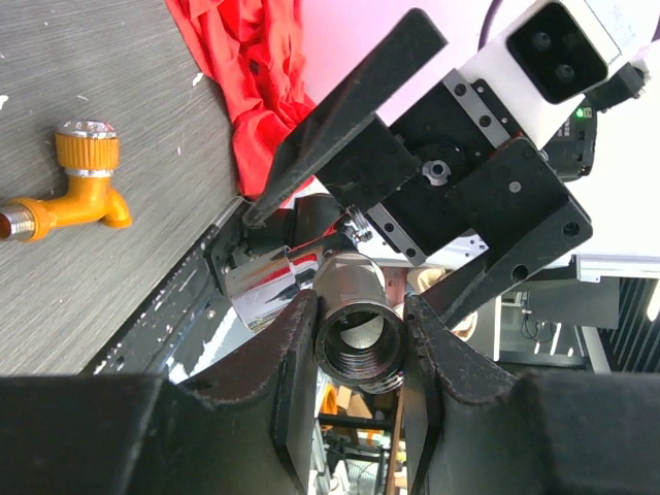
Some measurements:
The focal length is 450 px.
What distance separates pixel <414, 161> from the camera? Around 23.1 cm.
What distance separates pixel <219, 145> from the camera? Around 54.1 cm.
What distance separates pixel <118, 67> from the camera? Around 37.7 cm.
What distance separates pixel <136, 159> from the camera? Around 40.4 cm.
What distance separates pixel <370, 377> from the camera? Around 12.5 cm.
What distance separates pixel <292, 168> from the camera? Around 18.7 cm.
